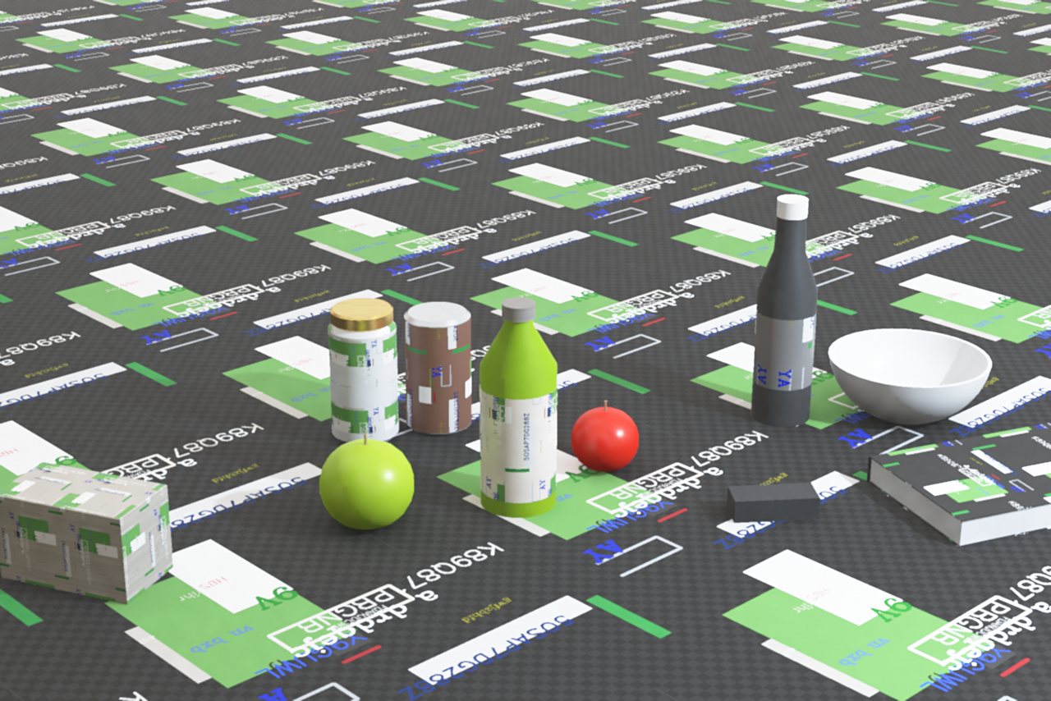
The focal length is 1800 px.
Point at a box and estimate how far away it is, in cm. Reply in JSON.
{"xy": [84, 532], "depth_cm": 146.5}
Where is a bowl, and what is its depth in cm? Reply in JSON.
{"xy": [910, 368], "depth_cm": 190.6}
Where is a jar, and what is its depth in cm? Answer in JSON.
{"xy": [363, 370], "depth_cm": 173.5}
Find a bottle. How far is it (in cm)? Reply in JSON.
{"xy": [518, 418], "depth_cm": 159.0}
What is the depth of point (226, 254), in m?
2.334
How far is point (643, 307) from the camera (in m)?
2.151
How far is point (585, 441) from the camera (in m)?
1.690
